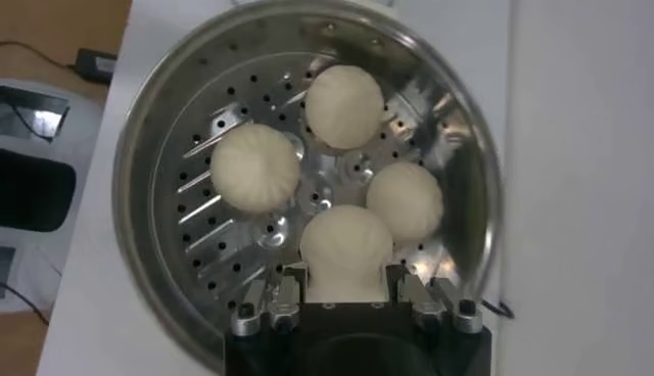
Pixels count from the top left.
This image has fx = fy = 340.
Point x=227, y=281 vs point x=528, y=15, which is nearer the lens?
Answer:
point x=227, y=281
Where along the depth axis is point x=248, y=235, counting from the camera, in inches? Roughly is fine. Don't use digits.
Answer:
twelve inches
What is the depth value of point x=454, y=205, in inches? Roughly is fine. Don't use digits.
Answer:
thirteen inches
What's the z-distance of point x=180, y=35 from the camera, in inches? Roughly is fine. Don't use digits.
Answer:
eighteen inches
